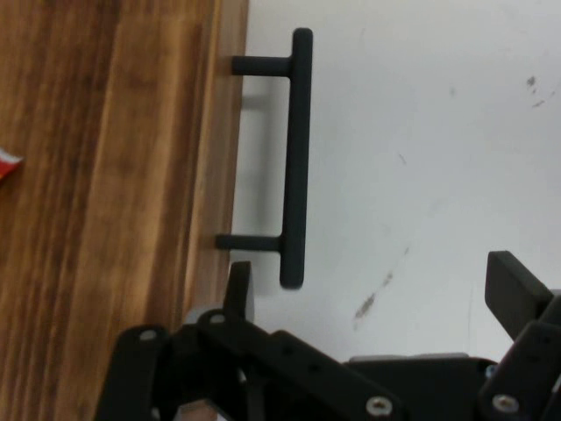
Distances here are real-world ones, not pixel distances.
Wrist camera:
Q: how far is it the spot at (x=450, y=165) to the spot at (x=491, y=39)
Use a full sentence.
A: A straight line from the spot at (x=450, y=165) to the spot at (x=491, y=39) would be 0.116 meters long.
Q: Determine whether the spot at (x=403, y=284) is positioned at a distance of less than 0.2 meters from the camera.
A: Nope
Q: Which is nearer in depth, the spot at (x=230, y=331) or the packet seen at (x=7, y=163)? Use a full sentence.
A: Of the spot at (x=230, y=331) and the packet seen at (x=7, y=163), the lower depth value goes to the spot at (x=230, y=331).
